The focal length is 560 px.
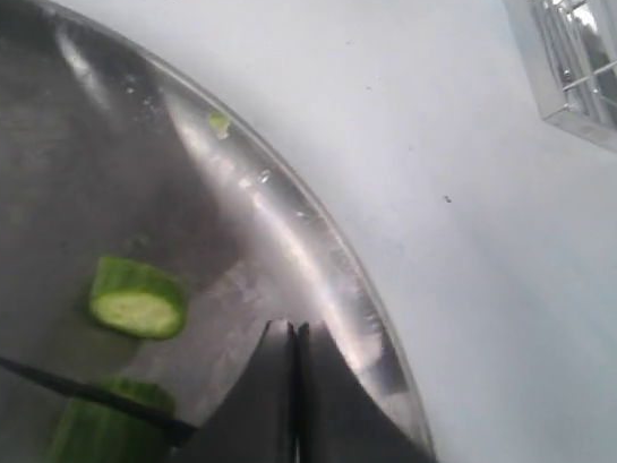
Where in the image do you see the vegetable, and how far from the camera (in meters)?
(99, 454), 0.118 meters

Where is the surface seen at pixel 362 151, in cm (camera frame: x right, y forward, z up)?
(2.3, 23.5, 3.4)

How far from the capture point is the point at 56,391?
0.422 feet

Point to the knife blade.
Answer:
(76, 389)

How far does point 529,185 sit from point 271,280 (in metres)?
0.19

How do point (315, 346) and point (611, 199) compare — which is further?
point (611, 199)

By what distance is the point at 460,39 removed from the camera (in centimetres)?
32.6

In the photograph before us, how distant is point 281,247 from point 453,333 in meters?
0.08

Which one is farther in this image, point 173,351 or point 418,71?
point 418,71

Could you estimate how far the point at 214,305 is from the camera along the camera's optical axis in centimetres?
16.0

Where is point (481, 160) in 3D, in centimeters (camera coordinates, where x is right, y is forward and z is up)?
(8.8, 28.6, 3.6)

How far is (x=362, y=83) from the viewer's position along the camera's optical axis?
25.4 centimetres

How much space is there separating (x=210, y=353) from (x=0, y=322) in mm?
53

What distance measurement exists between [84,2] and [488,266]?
0.19 meters

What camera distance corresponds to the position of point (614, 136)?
1.254 ft

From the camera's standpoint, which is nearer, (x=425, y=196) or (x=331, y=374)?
(x=331, y=374)

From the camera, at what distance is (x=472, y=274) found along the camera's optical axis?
0.801ft

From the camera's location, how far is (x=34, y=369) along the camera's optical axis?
0.418 ft

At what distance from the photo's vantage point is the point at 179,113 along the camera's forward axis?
172 mm

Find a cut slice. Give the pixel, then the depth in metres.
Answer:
[137,298], 0.139 metres
